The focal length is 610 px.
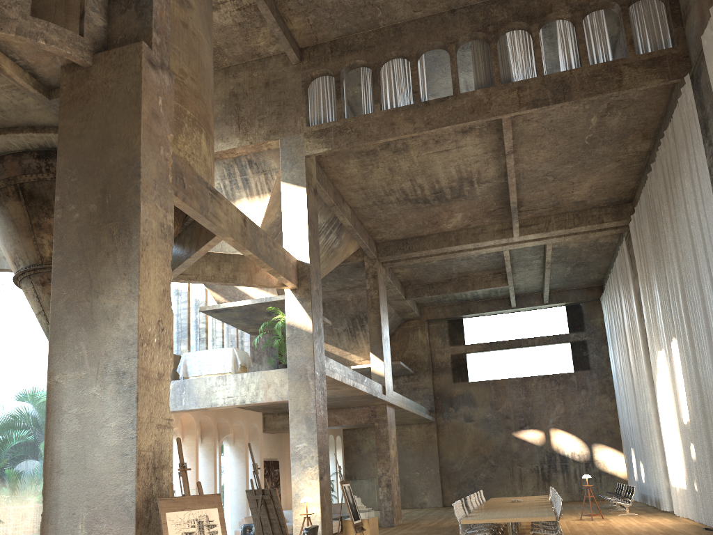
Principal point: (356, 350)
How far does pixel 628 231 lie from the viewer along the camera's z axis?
63.6 feet

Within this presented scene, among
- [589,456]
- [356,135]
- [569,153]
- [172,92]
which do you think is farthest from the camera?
[589,456]

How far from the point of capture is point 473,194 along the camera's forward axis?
17.6m

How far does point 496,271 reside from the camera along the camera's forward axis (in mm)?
24645

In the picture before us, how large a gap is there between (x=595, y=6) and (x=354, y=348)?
1673 centimetres

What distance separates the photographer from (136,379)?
19.8 feet

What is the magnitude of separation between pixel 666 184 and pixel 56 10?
41.3ft

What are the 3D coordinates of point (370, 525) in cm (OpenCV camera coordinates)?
(30, 372, 1298)

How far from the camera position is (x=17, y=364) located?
5027 centimetres

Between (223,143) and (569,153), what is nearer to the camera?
(223,143)

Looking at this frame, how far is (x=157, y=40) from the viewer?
23.2 ft

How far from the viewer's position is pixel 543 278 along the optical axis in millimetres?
25574

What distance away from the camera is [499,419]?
28.0m

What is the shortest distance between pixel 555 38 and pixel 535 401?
602 inches

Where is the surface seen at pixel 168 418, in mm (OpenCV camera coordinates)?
(-1981, 715, 6437)

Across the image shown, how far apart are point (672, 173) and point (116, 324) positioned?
1223cm

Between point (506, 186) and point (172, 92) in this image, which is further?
point (506, 186)

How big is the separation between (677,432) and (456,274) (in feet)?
37.1

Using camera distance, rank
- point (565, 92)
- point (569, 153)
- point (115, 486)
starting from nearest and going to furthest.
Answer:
point (115, 486)
point (565, 92)
point (569, 153)

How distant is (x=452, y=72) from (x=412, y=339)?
56.2 feet

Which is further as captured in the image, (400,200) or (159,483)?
(400,200)

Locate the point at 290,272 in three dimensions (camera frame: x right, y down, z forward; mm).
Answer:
(-1391, -1654, 12938)

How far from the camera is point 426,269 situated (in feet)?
78.7
